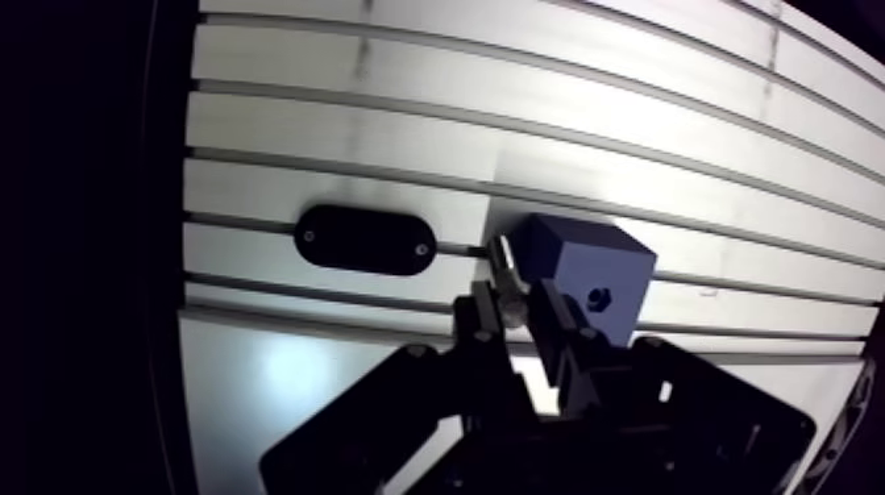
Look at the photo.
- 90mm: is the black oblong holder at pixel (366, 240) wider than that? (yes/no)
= No
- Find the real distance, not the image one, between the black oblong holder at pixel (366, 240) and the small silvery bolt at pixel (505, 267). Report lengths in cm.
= 18.6
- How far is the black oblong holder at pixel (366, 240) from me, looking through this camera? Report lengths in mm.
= 359
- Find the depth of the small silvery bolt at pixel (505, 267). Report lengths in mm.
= 187
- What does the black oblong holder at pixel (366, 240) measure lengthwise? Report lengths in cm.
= 10.5
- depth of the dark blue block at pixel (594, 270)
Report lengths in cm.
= 32.0
